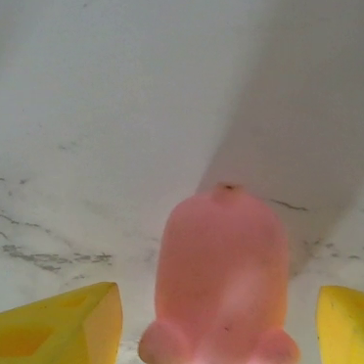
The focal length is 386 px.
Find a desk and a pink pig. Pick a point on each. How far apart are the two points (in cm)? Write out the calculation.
Desk: at (51, 65), depth ≈ 10.1 cm
Pink pig: at (219, 290), depth ≈ 7.8 cm
Gap in the image plane ≈ 6.8 cm
Depth gap = 10.1 − 7.8 = 2.3 cm
Distance = √(gap in the image plane² + depth gap²) = √(6.8² + 2.3²) = 7.2 cm
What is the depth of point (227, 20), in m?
0.099
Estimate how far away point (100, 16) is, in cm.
9.9
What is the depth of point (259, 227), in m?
0.080
